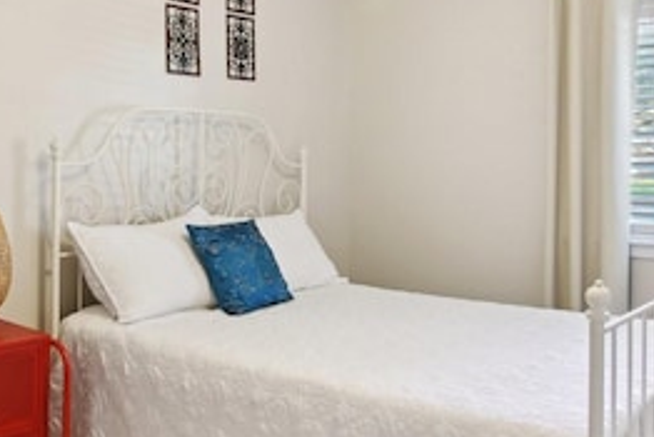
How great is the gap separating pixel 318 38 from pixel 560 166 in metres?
1.47

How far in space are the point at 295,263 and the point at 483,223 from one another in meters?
1.07

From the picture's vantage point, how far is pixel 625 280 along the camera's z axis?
337 cm

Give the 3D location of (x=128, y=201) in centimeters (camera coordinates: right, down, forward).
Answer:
(-83, -8, 317)

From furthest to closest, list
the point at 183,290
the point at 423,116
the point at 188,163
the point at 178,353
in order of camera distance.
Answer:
the point at 423,116 → the point at 188,163 → the point at 183,290 → the point at 178,353

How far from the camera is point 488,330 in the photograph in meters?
2.62

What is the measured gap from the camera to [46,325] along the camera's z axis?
116 inches

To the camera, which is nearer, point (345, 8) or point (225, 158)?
point (225, 158)

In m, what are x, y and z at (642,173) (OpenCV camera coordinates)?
(1.44, -0.21, 3.46)

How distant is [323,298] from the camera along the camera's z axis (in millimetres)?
3167

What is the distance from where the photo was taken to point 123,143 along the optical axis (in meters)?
3.13

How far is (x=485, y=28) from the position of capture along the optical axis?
378cm

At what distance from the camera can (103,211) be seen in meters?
3.08

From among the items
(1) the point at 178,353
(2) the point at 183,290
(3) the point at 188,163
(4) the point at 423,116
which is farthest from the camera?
(4) the point at 423,116

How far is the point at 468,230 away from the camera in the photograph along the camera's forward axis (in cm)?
390

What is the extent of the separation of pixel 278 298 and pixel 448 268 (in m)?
1.28

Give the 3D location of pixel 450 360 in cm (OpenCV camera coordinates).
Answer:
(36, 41, 224)

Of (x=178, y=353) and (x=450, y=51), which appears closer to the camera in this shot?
(x=178, y=353)

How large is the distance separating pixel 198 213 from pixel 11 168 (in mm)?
789

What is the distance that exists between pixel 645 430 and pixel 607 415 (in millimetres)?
254

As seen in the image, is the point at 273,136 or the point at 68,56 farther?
the point at 273,136

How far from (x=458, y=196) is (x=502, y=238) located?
33cm

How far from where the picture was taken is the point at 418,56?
13.2 ft
